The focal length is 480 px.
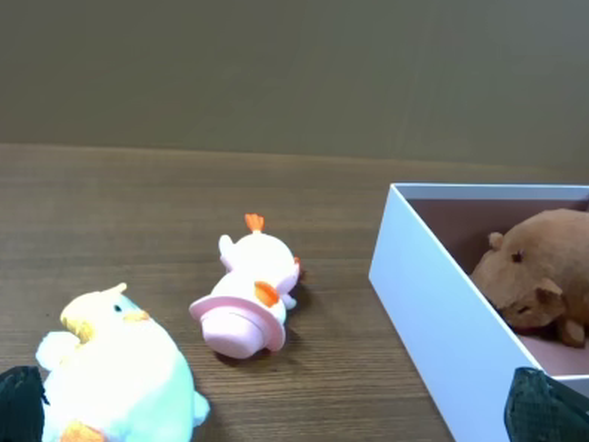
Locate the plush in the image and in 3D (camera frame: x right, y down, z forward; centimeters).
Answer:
(559, 267), at (18.0, 3.1, 33.2)

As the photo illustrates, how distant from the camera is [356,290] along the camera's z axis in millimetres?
404

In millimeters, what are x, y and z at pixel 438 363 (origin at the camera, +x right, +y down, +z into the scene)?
(89, 89, 304)

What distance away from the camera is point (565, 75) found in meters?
0.633

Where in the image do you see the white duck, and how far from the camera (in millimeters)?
[121, 383], 214 millimeters

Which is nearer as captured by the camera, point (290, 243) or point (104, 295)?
point (104, 295)

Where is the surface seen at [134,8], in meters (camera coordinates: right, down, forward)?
(-0.175, -0.233, 0.521)

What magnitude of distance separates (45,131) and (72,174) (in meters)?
0.101

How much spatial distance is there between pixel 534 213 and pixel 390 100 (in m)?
0.279

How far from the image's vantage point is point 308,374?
1.049 feet

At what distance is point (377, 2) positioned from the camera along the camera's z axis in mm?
553

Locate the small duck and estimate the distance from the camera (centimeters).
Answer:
[247, 298], 29.8 centimeters

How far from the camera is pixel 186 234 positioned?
0.445 m

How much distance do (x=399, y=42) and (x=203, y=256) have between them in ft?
1.176

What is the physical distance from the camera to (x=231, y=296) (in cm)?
29.8

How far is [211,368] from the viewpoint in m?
0.315

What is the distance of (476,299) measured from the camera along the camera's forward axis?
259 millimetres

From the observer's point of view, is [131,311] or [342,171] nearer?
[131,311]

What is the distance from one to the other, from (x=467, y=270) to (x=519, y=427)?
0.343 meters

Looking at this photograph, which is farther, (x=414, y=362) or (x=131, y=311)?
(x=414, y=362)
